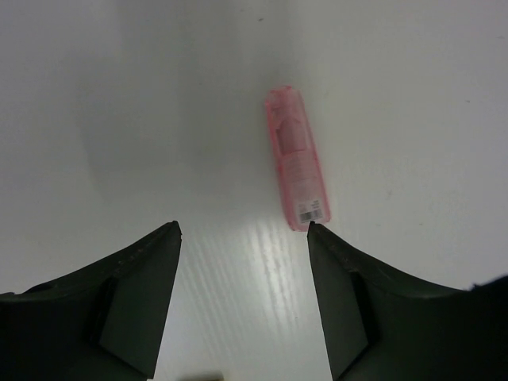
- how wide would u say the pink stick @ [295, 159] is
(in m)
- 0.025 m
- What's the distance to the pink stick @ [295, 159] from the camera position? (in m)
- 0.178 m
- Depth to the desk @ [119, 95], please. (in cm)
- 17.1 cm
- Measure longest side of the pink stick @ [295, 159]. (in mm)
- 79 mm
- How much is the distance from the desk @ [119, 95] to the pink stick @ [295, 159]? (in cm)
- 10.4 cm
